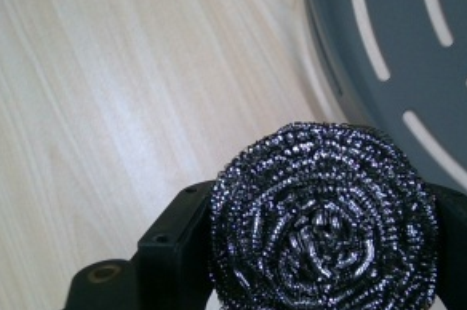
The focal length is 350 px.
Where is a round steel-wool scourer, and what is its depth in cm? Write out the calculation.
Pixel: (323, 266)
Edge pixels: (213, 246), (435, 246)
Size in pixels = 435 - 213 = 222 px
Physical size ≈ 5.1 cm
Distance = focal length · physical size / size in pixels = 350 · 5.1 / 222 = 8.0 cm
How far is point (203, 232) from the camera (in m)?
0.08
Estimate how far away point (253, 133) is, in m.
0.20
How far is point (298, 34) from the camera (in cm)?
20.2
